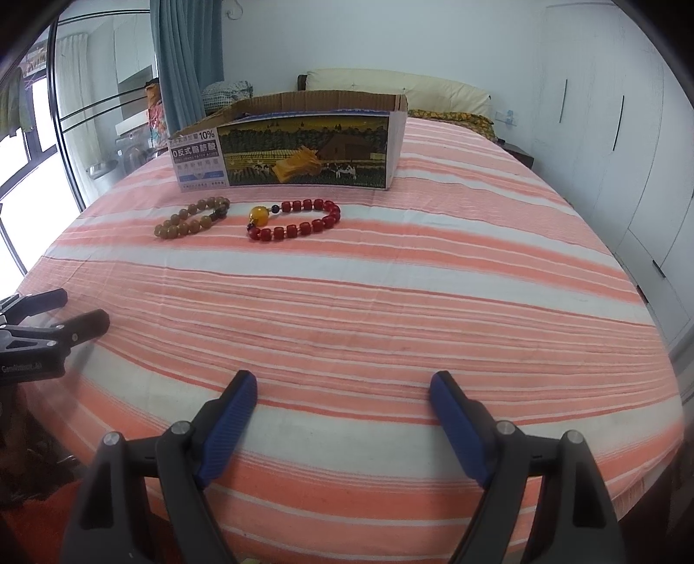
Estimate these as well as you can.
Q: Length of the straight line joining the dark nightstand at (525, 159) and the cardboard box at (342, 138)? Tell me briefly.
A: That's roughly 103.3 inches.
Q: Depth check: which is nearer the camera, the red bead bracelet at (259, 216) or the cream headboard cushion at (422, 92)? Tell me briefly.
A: The red bead bracelet is closer.
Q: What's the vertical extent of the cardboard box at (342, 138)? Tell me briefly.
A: I'd say 3.3 inches.
